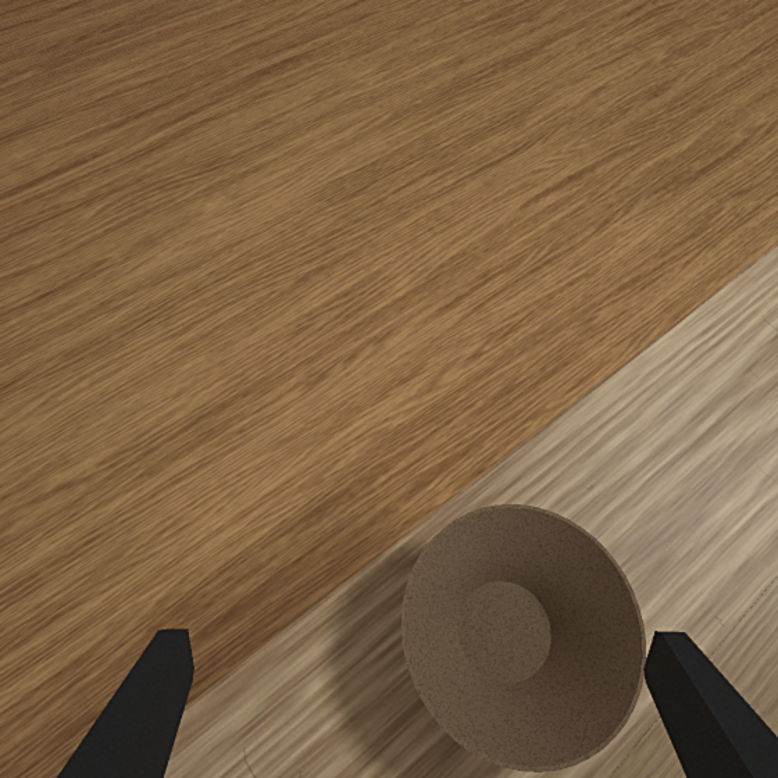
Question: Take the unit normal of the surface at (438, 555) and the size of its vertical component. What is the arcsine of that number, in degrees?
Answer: 38 deg

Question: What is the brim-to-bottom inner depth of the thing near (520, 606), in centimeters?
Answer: 3.5 centimetres

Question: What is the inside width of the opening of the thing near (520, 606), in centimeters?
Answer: 10.1 centimetres

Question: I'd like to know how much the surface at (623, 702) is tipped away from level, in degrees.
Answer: 52 deg

